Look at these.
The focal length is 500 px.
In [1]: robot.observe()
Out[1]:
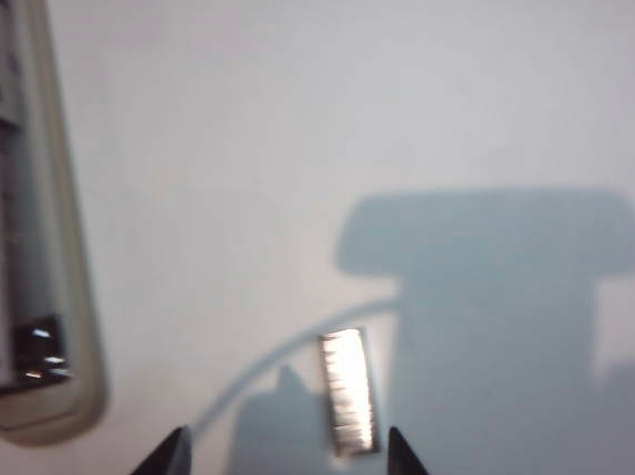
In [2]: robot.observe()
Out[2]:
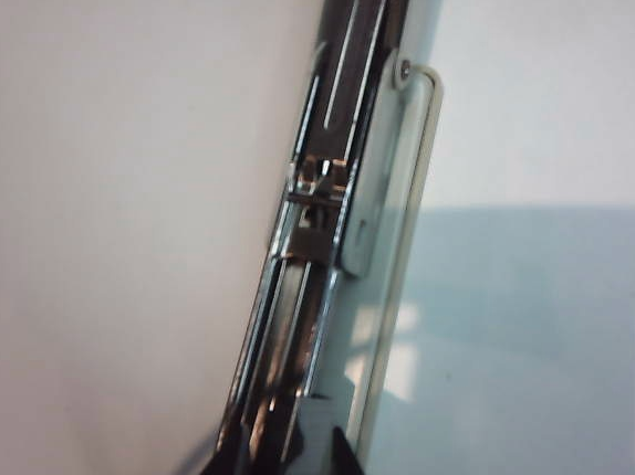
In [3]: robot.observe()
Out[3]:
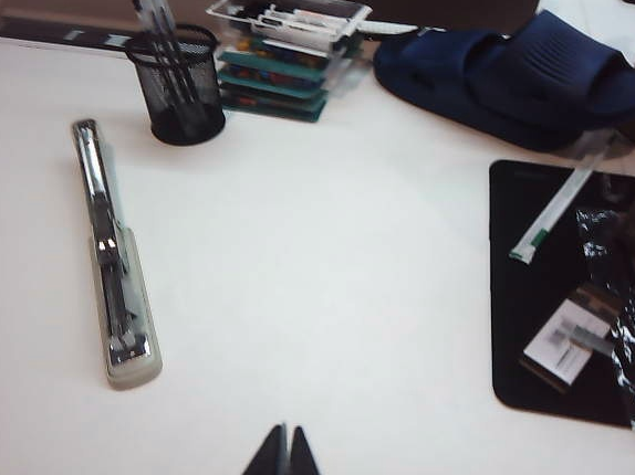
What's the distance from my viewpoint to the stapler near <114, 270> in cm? Roughly 40.8cm.
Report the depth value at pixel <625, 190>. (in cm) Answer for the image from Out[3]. Roughly 50.1cm.
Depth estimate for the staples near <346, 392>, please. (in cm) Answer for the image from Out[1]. Roughly 14.3cm.
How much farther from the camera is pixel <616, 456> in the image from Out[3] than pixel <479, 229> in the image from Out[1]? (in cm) 18.6cm.
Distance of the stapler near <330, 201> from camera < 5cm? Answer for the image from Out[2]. No.
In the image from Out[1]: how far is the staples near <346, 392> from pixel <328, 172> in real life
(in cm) Roughly 6.6cm.
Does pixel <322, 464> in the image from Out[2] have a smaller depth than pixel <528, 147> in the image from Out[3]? Yes.
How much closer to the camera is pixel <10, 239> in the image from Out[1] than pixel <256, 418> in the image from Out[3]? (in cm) 19.0cm.
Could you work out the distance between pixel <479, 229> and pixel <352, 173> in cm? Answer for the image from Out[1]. Roughly 4.1cm.
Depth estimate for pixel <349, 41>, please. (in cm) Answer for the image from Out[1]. Roughly 16.1cm.
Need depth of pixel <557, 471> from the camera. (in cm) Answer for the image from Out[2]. Roughly 11.3cm.
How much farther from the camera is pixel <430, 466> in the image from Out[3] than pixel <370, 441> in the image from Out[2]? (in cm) 20.2cm.
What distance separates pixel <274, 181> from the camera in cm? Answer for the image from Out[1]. Roughly 15.9cm.
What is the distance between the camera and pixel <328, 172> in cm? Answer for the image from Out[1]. Roughly 15.6cm.
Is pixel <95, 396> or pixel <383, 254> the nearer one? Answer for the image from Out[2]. Pixel <383, 254>.
